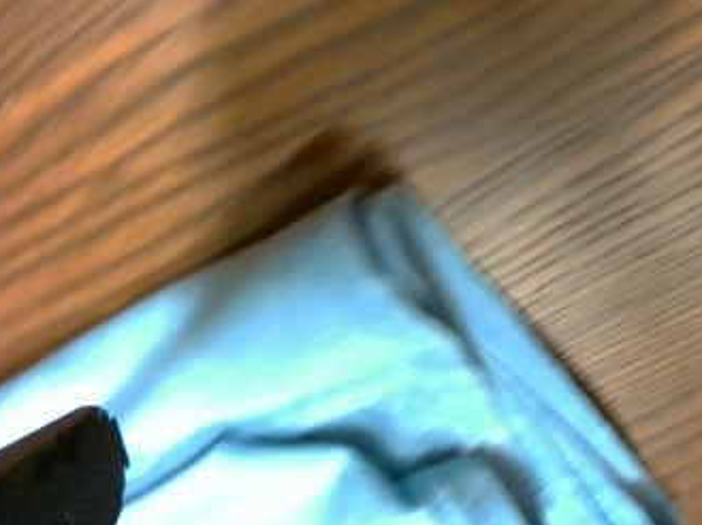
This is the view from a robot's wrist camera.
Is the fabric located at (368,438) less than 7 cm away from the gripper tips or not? Nope
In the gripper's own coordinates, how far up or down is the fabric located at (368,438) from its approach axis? 7.4 cm down
